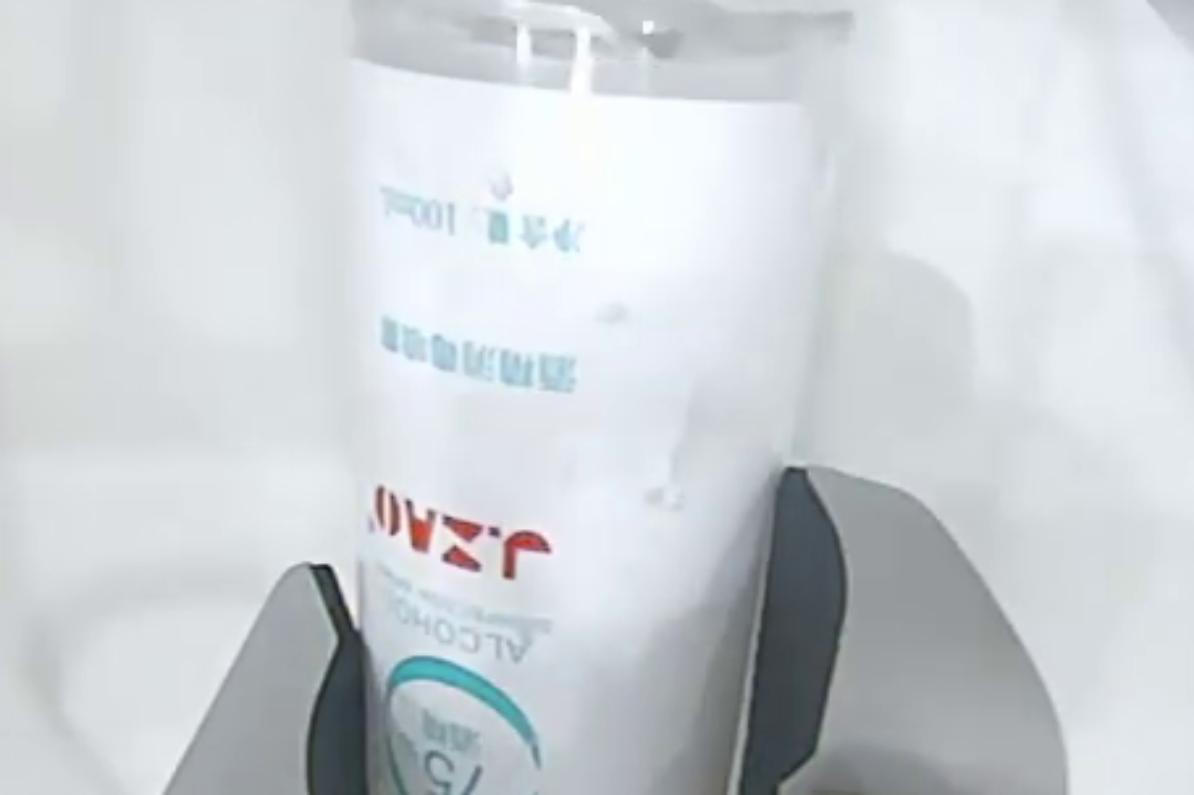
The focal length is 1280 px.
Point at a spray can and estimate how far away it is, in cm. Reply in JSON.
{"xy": [591, 187], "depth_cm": 8.6}
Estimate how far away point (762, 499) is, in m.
0.105
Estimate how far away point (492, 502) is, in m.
0.098
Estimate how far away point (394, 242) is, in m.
0.093
